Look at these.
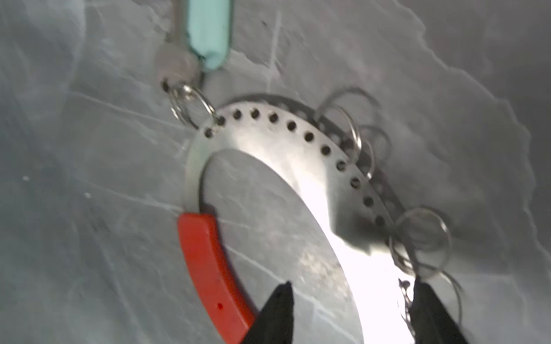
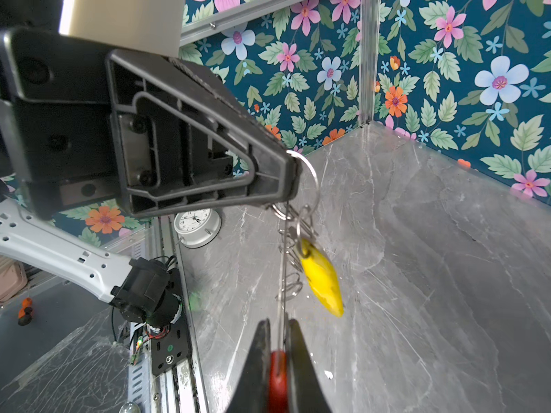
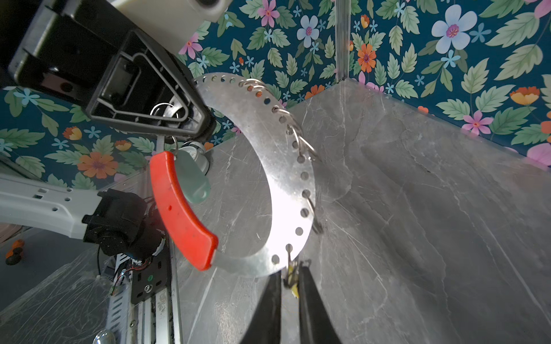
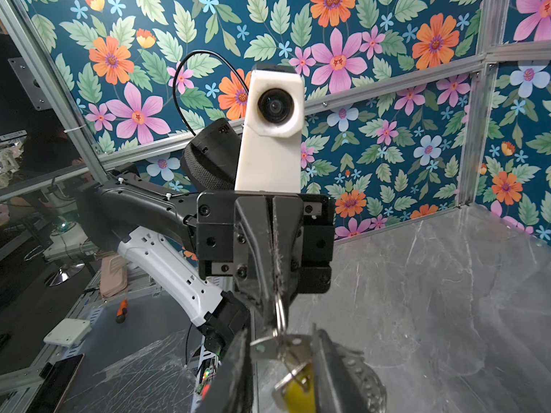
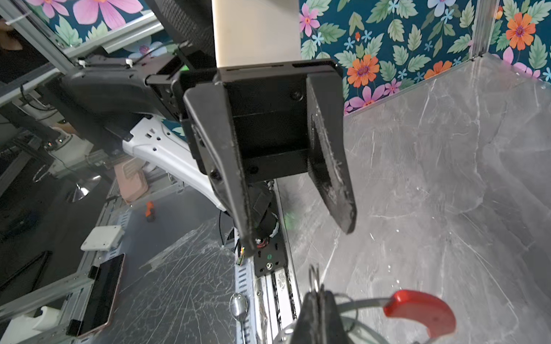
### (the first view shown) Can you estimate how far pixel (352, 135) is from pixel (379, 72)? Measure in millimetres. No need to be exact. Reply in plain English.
I'd say 25 millimetres.

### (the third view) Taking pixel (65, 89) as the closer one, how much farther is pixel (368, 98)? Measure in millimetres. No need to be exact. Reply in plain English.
Close to 513 millimetres.

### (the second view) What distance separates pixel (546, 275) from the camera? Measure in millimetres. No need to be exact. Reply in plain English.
Looks like 383 millimetres.

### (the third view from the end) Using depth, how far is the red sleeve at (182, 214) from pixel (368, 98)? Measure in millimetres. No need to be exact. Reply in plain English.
Roughly 663 millimetres in a straight line.

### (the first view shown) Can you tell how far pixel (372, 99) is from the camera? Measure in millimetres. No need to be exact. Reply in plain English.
Looks like 109 millimetres.

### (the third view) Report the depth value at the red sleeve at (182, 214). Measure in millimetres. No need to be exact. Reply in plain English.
Depth: 113 millimetres.

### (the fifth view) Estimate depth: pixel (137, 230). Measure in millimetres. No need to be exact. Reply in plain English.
Depth: 771 millimetres.

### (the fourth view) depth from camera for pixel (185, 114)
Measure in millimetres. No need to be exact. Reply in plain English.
The camera is 611 millimetres from pixel (185, 114).

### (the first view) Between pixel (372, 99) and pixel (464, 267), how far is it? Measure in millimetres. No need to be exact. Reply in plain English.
Best guess: 69 millimetres.

